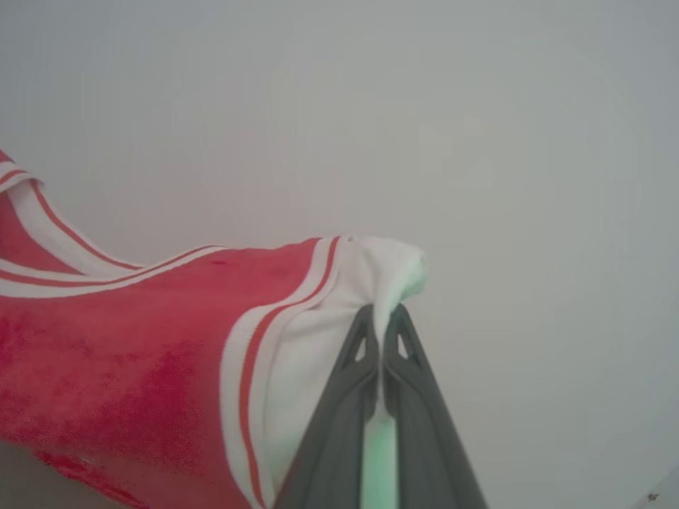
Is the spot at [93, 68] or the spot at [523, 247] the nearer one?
The spot at [523, 247] is closer to the camera.
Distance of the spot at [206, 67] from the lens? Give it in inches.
12.3 inches or so.
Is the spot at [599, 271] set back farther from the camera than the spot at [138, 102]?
nope
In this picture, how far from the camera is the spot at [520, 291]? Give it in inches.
It's roughly 10.8 inches from the lens.
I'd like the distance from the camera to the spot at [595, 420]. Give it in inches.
The camera is 11.4 inches from the spot at [595, 420].
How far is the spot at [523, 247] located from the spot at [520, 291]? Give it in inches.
roughly 1.4 inches
